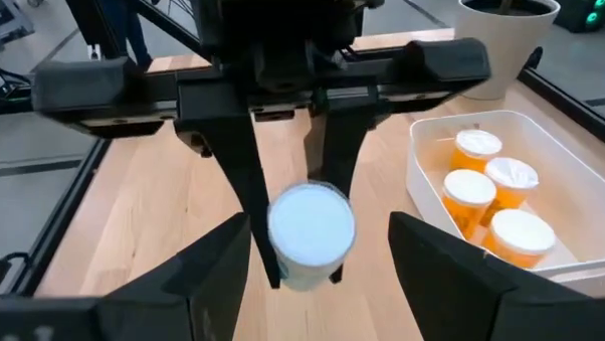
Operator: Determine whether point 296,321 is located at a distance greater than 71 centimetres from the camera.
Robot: Nope.
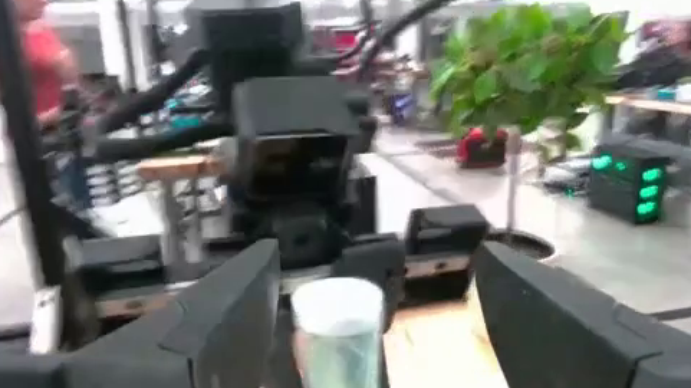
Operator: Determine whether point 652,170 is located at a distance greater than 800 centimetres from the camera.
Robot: Nope.
